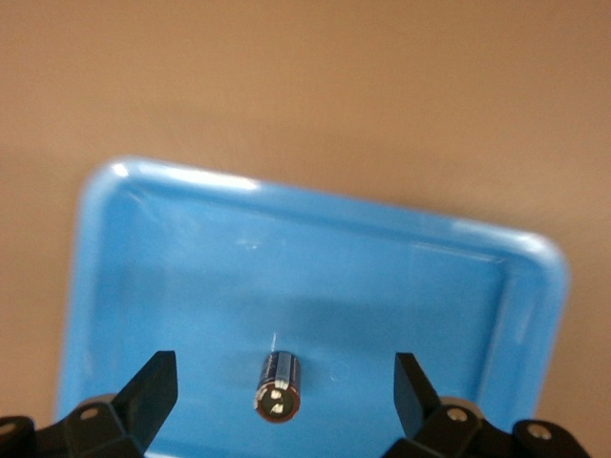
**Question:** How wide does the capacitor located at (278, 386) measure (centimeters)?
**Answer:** 2.8 centimeters

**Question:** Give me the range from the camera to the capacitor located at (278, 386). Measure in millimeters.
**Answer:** 233 millimeters

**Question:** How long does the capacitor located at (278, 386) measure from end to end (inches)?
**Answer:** 2.0 inches

